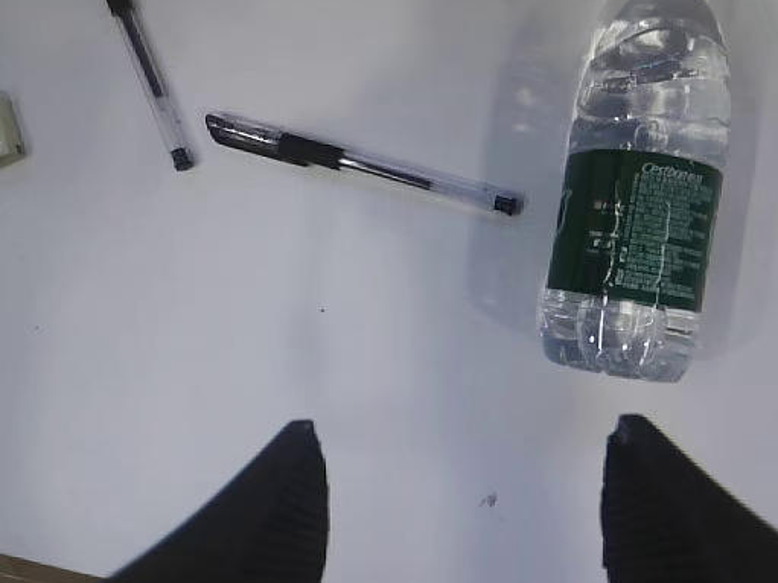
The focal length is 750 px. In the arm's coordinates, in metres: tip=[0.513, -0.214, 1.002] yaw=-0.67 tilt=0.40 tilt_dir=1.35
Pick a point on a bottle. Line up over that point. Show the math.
Bottle: pixel (620, 308)
Where the gripper would land: (537, 309)
Error right in the image: about 0.033 m
Error up in the image: about 0.007 m
Image right, in the arm's axes = (cos(yaw), sin(yaw)) = (cos(-0.67), sin(-0.67)) = (0.784, -0.621)
Image up, in the arm's axes = (-sin(yaw), cos(yaw)) = (0.621, 0.784)
Move = error right * image right + error up * image up = 0.033 * (0.784, -0.621) + 0.007 * (0.621, 0.784) = (0.030, -0.015) m
New position = tip + move = (0.513, -0.214) + (0.030, -0.015) = (0.543, -0.229) m
Length of the move = sqrt(0.030^2 + (-0.015)^2) = 0.034 m
Lined up to begin with (within 0.02 m)? 0.034 >= 0.02, so no
